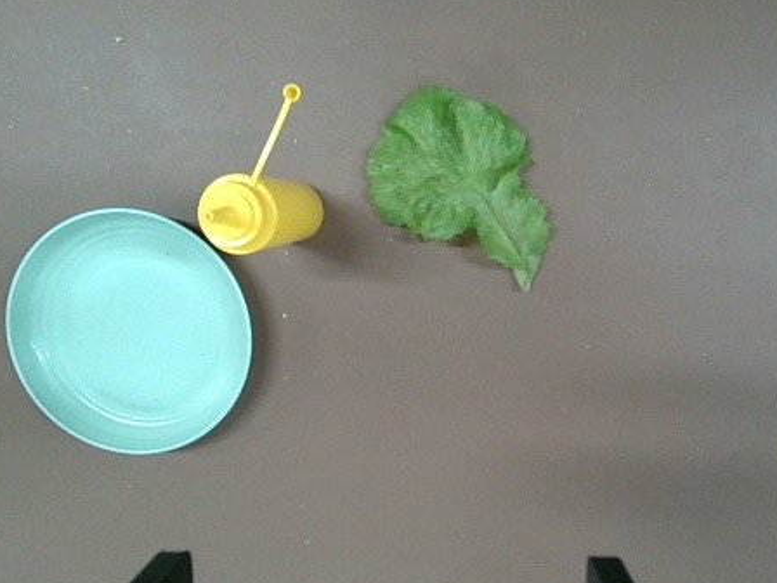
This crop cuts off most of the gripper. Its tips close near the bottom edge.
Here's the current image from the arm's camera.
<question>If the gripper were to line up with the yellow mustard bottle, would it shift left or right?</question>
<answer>left</answer>
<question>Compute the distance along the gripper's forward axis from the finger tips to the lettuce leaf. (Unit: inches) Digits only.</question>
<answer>14.5</answer>
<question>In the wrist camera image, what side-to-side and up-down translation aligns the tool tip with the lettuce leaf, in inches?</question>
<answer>right: 1.2 / up: 5.2</answer>
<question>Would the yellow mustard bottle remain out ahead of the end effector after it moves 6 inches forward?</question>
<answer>Yes.</answer>
